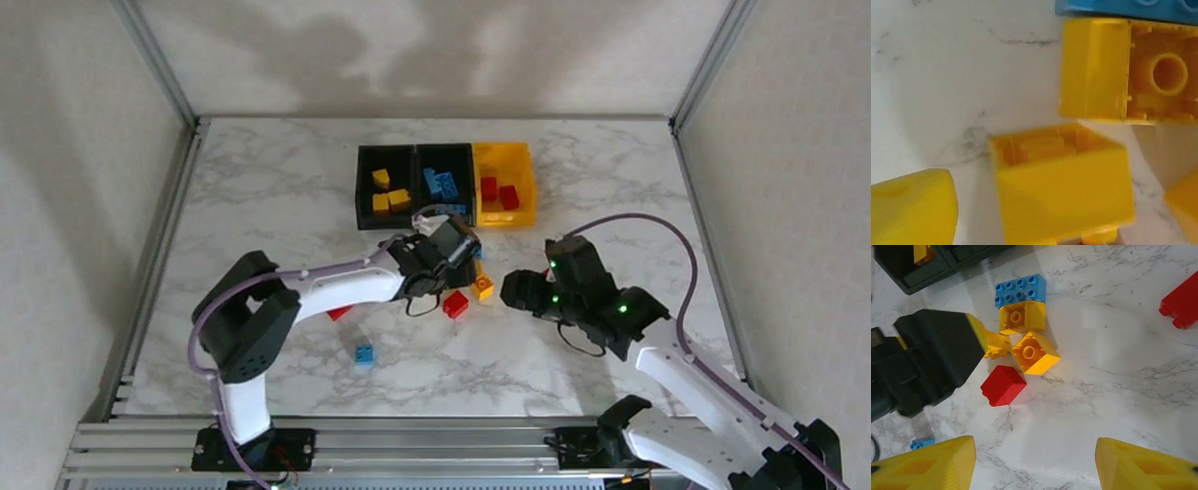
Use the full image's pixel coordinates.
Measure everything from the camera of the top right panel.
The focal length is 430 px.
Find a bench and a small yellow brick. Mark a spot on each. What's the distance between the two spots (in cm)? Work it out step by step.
Bench: pixel (882, 19), depth: about 13.3 cm
Small yellow brick: pixel (1060, 188), depth: about 9.9 cm
Gap across the image: about 7.2 cm
Depth gap = 13.3 - 9.9 = 3.4 cm
Distance = sqrt(gap across the image^2 + depth gap^2) = sqrt(7.2^2 + 3.4^2) = 8.0 cm
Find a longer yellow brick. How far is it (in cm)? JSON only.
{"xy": [1146, 71], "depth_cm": 13.4}
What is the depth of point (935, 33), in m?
0.137
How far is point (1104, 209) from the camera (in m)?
0.102
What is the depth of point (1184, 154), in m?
0.160
